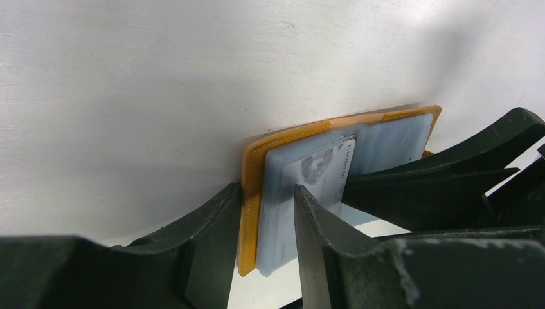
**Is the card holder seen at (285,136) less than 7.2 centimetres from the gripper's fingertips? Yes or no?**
yes

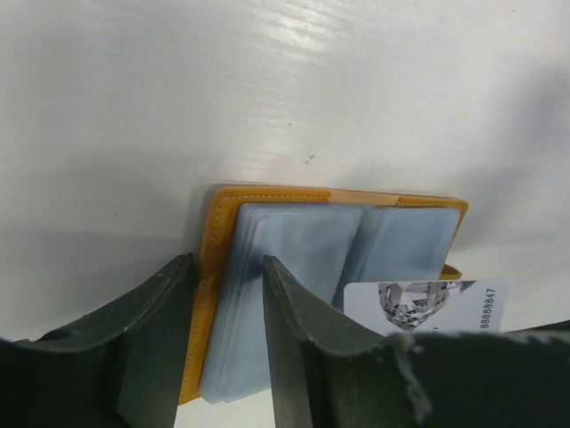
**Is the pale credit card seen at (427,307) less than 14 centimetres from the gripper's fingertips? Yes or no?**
yes

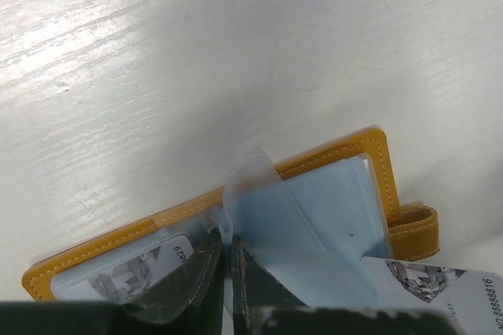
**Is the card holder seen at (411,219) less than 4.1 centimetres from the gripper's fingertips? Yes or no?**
no

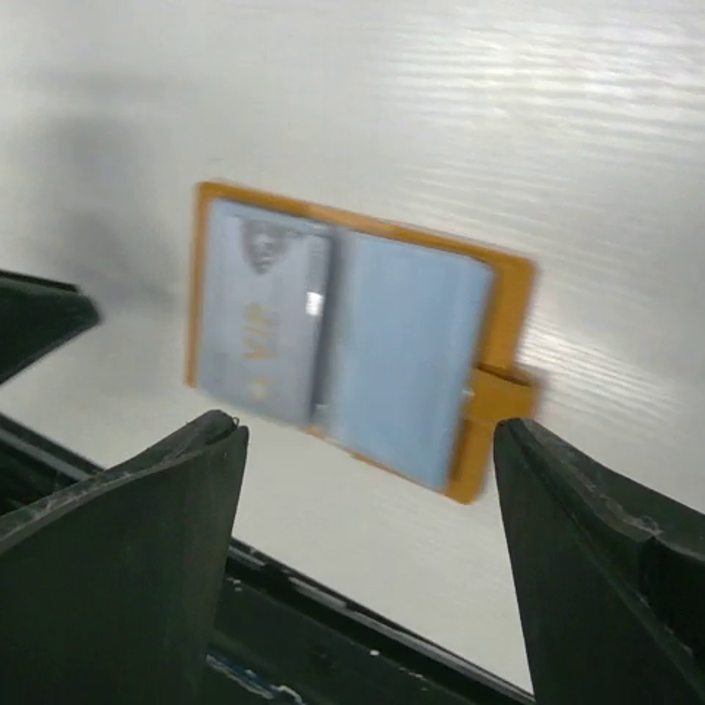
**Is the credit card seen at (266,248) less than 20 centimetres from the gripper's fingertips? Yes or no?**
yes

